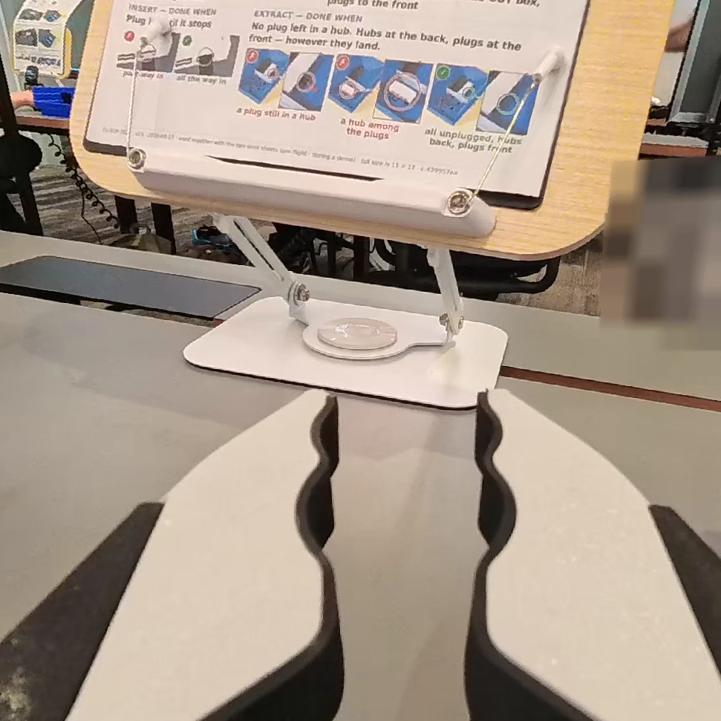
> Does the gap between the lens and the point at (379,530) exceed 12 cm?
yep
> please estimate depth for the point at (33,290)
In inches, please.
Around 23.0 in.
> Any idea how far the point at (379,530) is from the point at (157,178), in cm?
Close to 24.0 cm.
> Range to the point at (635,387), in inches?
Around 16.7 in.
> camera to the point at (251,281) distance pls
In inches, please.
Somewhere near 25.0 in.
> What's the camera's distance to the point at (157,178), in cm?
It's about 37.0 cm away.
